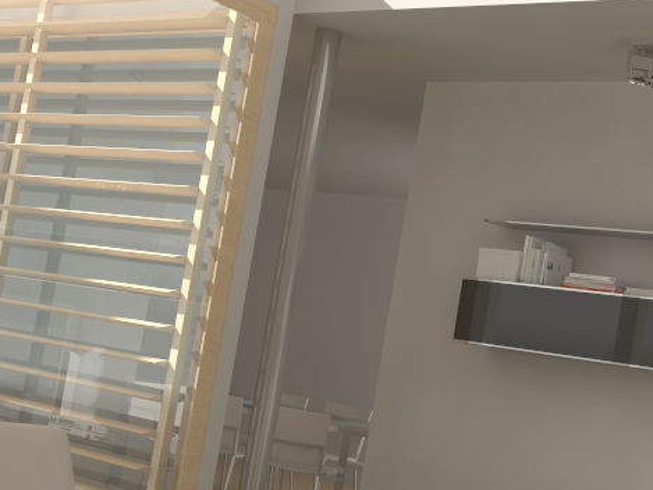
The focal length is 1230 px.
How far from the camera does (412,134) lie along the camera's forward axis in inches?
322

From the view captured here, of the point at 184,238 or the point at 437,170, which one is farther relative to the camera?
the point at 437,170

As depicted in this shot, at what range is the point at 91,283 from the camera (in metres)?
5.02

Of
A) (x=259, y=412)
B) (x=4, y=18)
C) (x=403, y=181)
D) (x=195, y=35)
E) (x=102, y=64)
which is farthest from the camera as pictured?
(x=403, y=181)

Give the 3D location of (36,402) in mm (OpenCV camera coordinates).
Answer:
(-1096, 607, 4864)

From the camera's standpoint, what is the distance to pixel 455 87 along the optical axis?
6463 millimetres

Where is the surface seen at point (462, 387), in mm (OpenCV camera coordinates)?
(679, 712, 6109)

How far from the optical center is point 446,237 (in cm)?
634

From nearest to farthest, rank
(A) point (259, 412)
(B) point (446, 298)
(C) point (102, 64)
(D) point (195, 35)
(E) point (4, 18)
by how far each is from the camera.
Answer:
(E) point (4, 18) < (C) point (102, 64) < (D) point (195, 35) < (A) point (259, 412) < (B) point (446, 298)

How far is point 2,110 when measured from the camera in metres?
4.68

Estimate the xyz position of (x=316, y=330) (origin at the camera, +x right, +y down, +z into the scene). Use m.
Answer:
(-0.09, 0.82, 11.88)

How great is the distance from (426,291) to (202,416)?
57.3 inches

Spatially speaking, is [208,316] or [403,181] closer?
[208,316]

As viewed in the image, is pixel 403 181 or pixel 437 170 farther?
pixel 403 181

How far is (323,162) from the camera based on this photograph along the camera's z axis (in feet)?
33.2

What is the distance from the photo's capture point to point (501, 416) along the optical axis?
19.4ft

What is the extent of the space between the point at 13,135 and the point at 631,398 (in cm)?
285

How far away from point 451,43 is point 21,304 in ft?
7.45

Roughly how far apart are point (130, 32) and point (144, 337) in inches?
48.5

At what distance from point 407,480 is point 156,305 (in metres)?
1.75

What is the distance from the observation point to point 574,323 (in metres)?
5.42

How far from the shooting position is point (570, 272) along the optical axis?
5786 mm

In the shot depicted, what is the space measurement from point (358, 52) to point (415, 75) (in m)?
0.42
